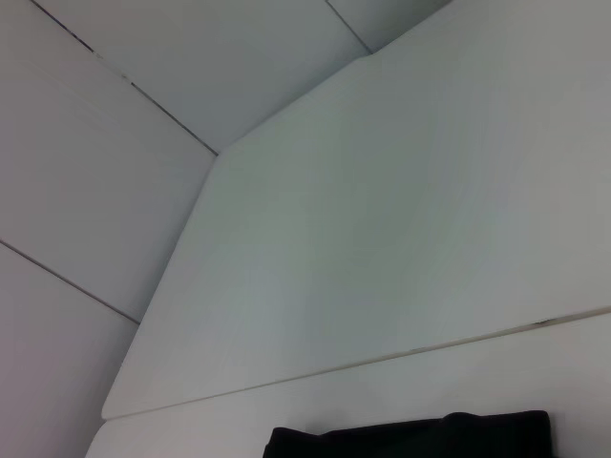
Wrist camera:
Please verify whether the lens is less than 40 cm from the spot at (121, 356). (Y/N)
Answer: N
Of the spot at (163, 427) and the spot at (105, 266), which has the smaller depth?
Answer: The spot at (163, 427)
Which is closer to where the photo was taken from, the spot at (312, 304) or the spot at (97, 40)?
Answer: The spot at (312, 304)
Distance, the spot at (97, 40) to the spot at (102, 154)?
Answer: 21.4 cm
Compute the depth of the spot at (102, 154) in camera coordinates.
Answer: 107.8 cm
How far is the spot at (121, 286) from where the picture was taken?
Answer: 103.8 cm
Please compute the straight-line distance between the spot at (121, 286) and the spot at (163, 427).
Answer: 37.6 cm
